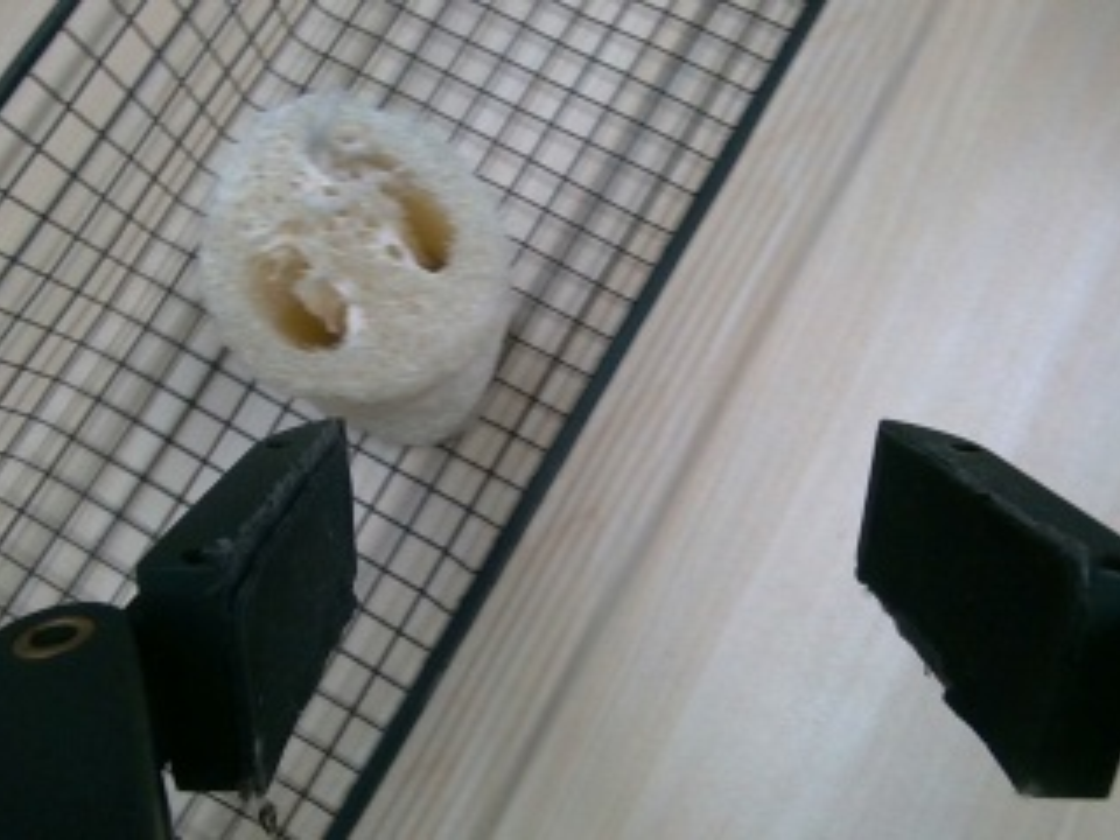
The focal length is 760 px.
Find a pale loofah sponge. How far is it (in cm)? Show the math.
Pixel: (355, 243)
Opposite edges: (211, 213), (505, 317)
Span in pixels = sqrt((505 - 211)^2 + (317 - 213)^2) = 312 px
Physical span ≈ 6.2 cm
Distance from the camera = focal length * physical span / span in pixels = 760 * 6.2 / 312 = 15.1 cm
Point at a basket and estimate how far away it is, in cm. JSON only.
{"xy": [33, 407], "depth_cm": 23.0}
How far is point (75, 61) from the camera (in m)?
0.250
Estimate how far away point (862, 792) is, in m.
0.208
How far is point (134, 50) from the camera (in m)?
0.249
